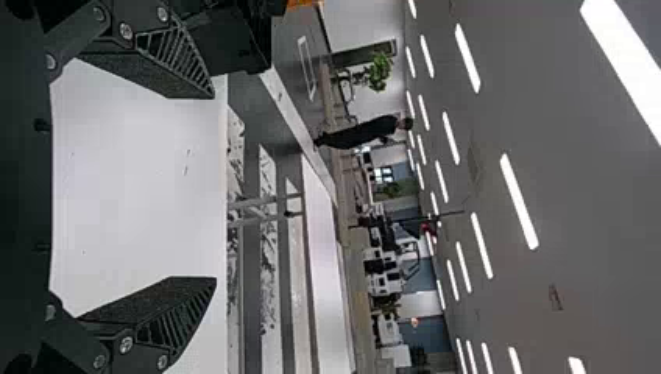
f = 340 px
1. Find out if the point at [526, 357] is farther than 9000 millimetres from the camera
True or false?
False.
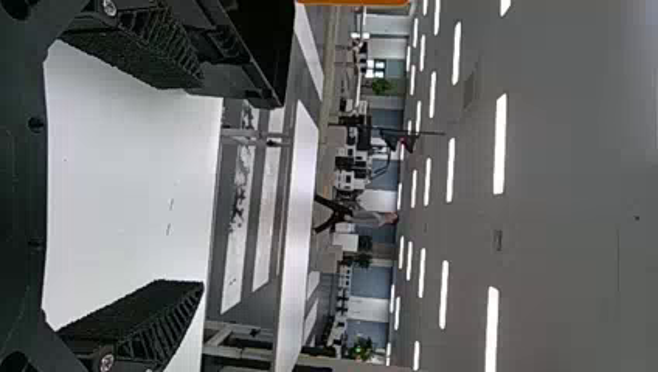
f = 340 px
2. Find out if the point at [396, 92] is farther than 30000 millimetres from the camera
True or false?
False.
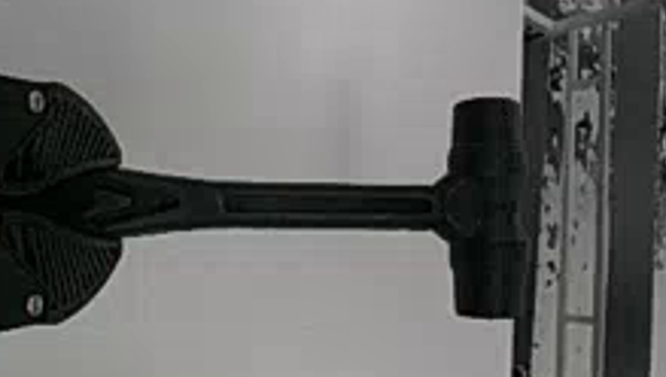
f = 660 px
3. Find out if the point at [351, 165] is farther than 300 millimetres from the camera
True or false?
True.
